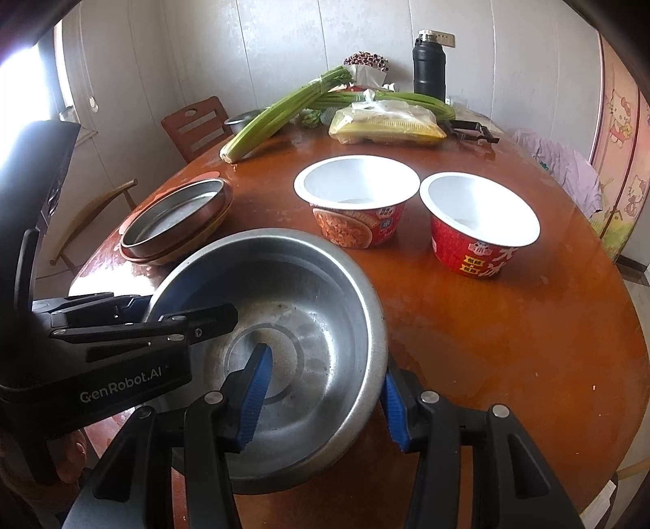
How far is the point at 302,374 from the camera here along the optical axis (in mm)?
139

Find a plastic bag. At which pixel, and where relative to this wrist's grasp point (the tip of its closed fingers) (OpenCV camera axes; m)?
[386, 122], offset (0.113, -0.321, 0.232)

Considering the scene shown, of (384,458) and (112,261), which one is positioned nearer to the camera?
(384,458)

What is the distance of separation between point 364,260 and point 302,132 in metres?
0.46

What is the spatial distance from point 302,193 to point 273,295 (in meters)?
0.09

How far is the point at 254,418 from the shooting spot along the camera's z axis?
0.08m

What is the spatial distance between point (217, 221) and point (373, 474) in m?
0.25

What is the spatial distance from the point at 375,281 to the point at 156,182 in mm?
1342

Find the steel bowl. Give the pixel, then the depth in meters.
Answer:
(293, 318), 0.158 meters

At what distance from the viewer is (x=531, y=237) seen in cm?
13.2

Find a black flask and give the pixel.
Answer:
(430, 65)

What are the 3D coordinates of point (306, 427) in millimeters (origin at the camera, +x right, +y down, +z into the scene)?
(-8, 76, 117)

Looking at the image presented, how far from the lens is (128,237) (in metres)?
0.23

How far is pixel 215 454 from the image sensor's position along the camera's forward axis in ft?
0.17

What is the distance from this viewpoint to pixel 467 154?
362 mm

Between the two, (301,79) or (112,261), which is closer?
(112,261)

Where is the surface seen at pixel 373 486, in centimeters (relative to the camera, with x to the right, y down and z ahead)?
(2.8, 10.8, 9.9)

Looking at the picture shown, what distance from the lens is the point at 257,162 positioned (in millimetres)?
400

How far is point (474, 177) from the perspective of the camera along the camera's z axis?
193 millimetres

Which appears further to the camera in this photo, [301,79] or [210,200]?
[301,79]
